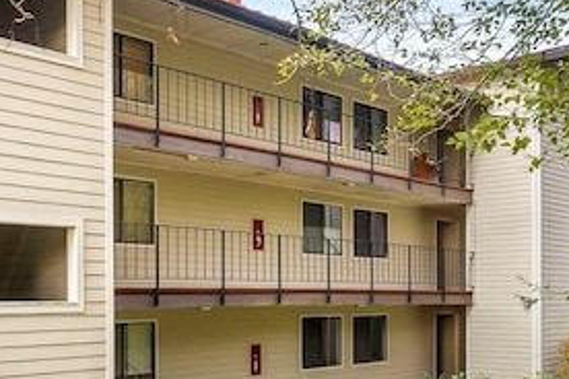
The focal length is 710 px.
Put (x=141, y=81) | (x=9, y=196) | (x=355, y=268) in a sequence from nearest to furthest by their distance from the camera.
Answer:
(x=9, y=196), (x=141, y=81), (x=355, y=268)

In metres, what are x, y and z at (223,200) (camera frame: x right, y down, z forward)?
(-1.24, 0.26, 14.35)

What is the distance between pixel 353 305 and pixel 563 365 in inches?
209

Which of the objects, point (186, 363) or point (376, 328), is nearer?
point (186, 363)

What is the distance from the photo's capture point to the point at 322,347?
53.8ft

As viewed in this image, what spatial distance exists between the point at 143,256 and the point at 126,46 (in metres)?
3.72

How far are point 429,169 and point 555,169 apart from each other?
3.08 meters

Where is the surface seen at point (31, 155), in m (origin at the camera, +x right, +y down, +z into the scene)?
(-2.63, -0.34, 7.35)

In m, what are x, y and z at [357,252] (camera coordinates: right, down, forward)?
(1.76, 1.56, 17.19)

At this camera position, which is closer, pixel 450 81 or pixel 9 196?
pixel 9 196

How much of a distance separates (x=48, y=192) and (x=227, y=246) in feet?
23.1

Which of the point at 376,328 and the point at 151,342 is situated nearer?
the point at 151,342

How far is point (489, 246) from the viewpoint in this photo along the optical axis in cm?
1805

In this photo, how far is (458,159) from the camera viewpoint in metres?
19.4

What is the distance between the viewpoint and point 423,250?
18.8 meters

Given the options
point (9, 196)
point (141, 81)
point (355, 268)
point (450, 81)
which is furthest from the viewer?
point (355, 268)

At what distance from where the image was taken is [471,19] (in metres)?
8.36

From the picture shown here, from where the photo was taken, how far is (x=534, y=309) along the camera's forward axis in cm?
1696

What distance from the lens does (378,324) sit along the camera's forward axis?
17796 millimetres

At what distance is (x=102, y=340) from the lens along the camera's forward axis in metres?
7.71

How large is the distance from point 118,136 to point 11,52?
352 cm

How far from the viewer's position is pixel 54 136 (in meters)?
7.59

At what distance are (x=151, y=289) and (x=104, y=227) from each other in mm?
3442
